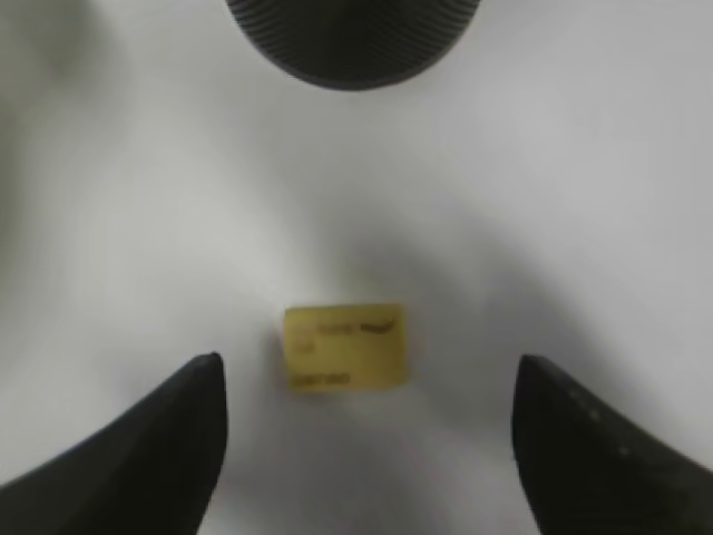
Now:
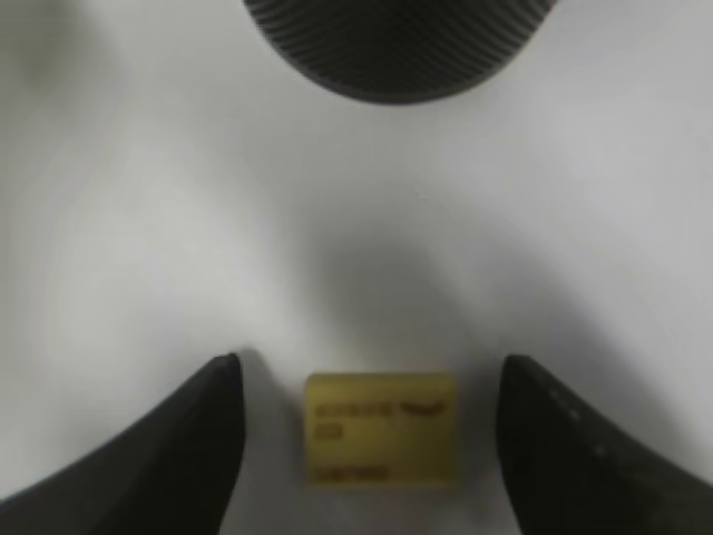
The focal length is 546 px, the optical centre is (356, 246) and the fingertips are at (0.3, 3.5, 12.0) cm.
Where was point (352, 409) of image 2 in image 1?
[321, 330]
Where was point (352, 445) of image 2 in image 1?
[322, 357]
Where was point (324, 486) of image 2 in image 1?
[301, 389]
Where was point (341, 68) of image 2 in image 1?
[308, 61]
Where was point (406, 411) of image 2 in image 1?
[363, 330]
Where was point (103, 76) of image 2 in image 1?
[115, 68]
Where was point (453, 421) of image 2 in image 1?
[403, 338]
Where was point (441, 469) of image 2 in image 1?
[392, 372]
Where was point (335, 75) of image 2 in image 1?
[304, 65]
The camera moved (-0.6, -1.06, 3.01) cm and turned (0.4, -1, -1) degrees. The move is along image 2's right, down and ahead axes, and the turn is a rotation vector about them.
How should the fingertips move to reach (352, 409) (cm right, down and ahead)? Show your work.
Same point in image 1: (321, 330)
Lens distortion: small
With the camera's turn undone = (321, 330) rotated by (-0.4, 1, 1) degrees = (329, 333)
Disparity in y = 333 - 409 = -76 px
Pixels from centre = 333 - 246 = 87 px
Depth = (focal length × move down - pixels from centre × move ahead) / disparity = (546 × (-1.06) - 87 × 3.01) / (-76) = (-578.76 - 261.87) / (-76) = -840.63 / (-76) = 11.1 cm
Right of the camera = (x - centre x) × depth / focal length = (352 - 356) × 11.1 / 546 = -0.1 cm
Down from the camera = (y - centre y) × depth / focal length = (409 - 246) × 11.1 / 546 = 3.3 cm
Offset = (right, down, depth) - fingertips = (-0.1, 3.3, 11.1) - (0.3, 3.5, 12.0) = (-0.4, -0.2, -0.9) cm
Would the fingertips close on that exact spot? yes
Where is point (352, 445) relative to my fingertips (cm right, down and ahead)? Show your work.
Same point in image 1: (322, 357)
Lens distortion: small
With the camera's turn undone = (322, 357) rotated by (-0.4, 1, 1) degrees = (330, 360)
Disparity in y = 360 - 445 = -85 px
Pixels from centre = 360 - 246 = 114 px
Depth = (focal length × move down - pixels from centre × move ahead) / disparity = (546 × (-1.06) - 114 × 3.01) / (-85) = (-578.76 - 343.14) / (-85) = -921.9 / (-85) = 10.8 cm
Right of the camera = (x - centre x) × depth / focal length = (352 - 356) × 10.8 / 546 = -0.1 cm
Down from the camera = (y - centre y) × depth / focal length = (445 - 246) × 10.8 / 546 = 3.9 cm
Offset = (right, down, depth) - fingertips = (-0.1, 3.9, 10.8) - (0.3, 3.5, 12.0) = (-0.4, 0.4, -1.2) cm
Would the fingertips close on that exact spot? yes
